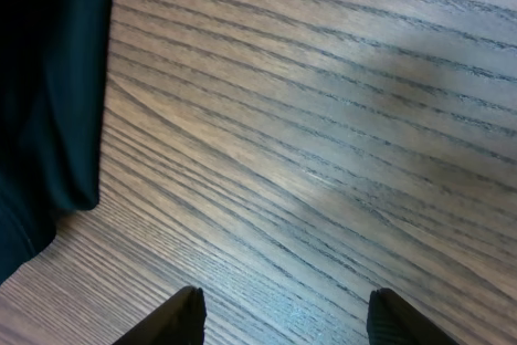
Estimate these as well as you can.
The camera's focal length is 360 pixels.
Which way is the black garment at pixel column 21, row 27, left or right of the gripper jaws? left
Going 0.2 meters along the direction the fingers point: short of the black garment at pixel column 21, row 27 still? Yes or no? no
How far above or below the gripper's pointing line is the black garment at pixel column 21, row 27 in the wrist camera image? 0.07 meters up
